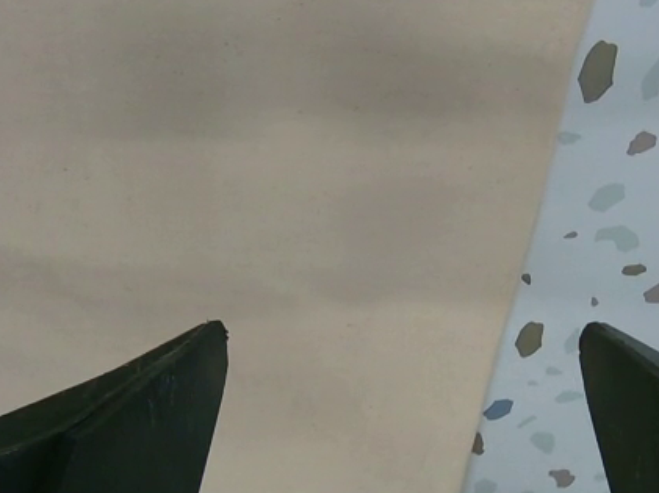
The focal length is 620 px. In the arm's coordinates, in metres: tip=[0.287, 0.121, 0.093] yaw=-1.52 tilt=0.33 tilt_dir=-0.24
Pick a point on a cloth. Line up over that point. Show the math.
Cloth: pixel (251, 104)
Spot straight below the gripper: (382, 190)
Error right in the image ≈ -0.041 m
Error up in the image ≈ 0.033 m
Image right, in the arm's axes = (cos(yaw), sin(yaw)) = (cos(-1.52), sin(-1.52)) = (0.051, -0.999)
Image up, in the arm's axes = (-sin(yaw), cos(yaw)) = (0.999, 0.051)
Move = error right × image right + error up × image up = -0.041 × (0.051, -0.999) + 0.033 × (0.999, 0.051) = (0.031, 0.043) m
Target = tip + move = (0.287, 0.121) + (0.031, 0.043) = (0.318, 0.164) m
Distance to move = √(0.031² + 0.043²) = 0.053 m
Already lined up (within 0.02 m)? 0.053 ≥ 0.02, so no
